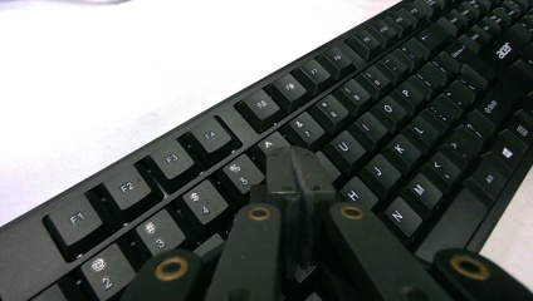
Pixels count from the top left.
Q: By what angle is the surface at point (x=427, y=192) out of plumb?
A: About 88 degrees
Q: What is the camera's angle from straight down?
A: About 29 degrees
